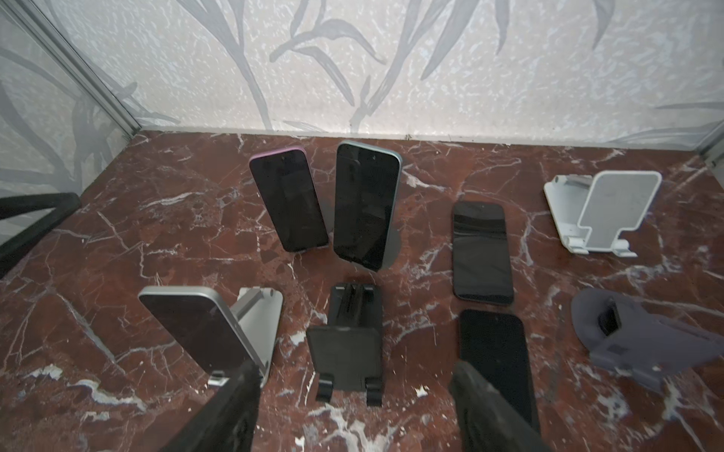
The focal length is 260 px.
Input: Tell me whether the matte black stand at (344, 344) has to head closer to the camera or farther from the camera to reach the purple phone at (287, 203).
Output: Farther
Input: From the camera's view, does the silver-edged phone at (196, 332) sit to the right or to the left of the teal phone at (366, 203)?
Output: Left
Input: Quick one: in the image, is the matte black stand at (344, 344) right of the silver-edged phone at (196, 332) or left of it?
Output: Right
